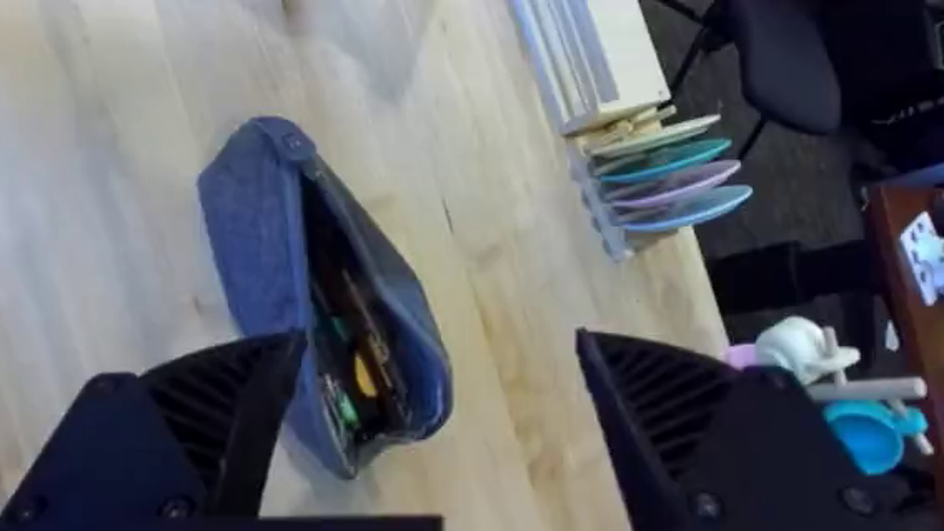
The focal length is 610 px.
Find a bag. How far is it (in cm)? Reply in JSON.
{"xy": [273, 208], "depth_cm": 34.5}
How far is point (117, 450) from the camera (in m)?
0.121
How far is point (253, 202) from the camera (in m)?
0.354
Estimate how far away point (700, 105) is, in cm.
228.6
